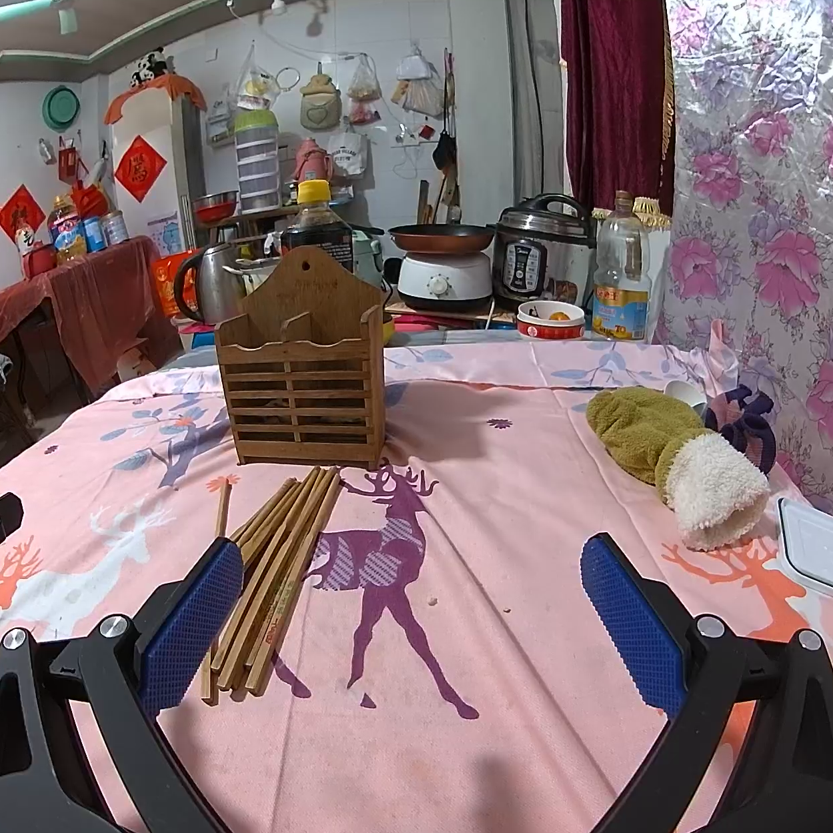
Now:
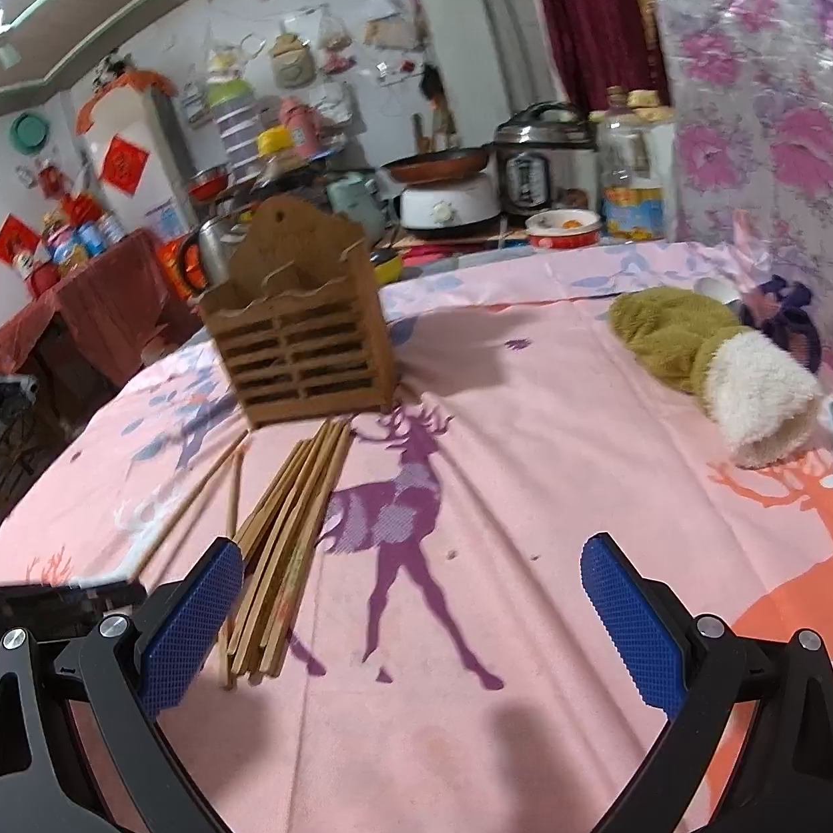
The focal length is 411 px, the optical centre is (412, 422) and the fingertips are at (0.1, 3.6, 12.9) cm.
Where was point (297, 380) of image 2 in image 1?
[294, 424]
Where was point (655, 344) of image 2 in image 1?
[626, 438]
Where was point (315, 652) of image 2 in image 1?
[300, 675]
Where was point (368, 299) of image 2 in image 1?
[376, 361]
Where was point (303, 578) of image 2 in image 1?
[290, 608]
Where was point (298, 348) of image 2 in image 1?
[301, 395]
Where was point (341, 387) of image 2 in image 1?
[335, 438]
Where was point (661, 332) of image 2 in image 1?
[633, 428]
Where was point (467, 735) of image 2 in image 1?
[445, 758]
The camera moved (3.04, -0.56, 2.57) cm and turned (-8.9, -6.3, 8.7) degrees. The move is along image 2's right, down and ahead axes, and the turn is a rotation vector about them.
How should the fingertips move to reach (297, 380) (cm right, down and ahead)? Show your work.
Same point in image 1: (294, 424)
Lens distortion: small
Corrected for the turn = (294, 424) rotated by (8.9, 6.3, -8.7) degrees = (338, 375)
Disparity in x = 338 - 297 = 41 px
Pixels from centre = 338 - 412 = -74 px
Depth = (focal length * move right - pixels from centre * move ahead) / disparity = (411 * 3.04 - (-74) * 2.57) / 41 = (1249.44 - (-190.18)) / 41 = 1439.62 / 41 = 35.1 cm
Right of the camera: about -10.2 cm
Down from the camera: about -3.7 cm
Offset = (right, down, depth) - fingertips = (-10.2, -3.7, 35.1) - (0.1, 3.6, 12.9) = (-10.3, -7.3, 22.2) cm
Between the fingers? no
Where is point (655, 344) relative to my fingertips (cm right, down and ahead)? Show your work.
Same point in image 1: (626, 438)
Lens distortion: too large to triangulate
Estimated depth: about 26.8 cm
Right of the camera: about 18.4 cm
Down from the camera: about -5.9 cm
Offset = (right, down, depth) - fingertips = (18.4, -5.9, 26.8) - (0.1, 3.6, 12.9) = (18.3, -9.5, 13.9) cm
Between the fingers? no
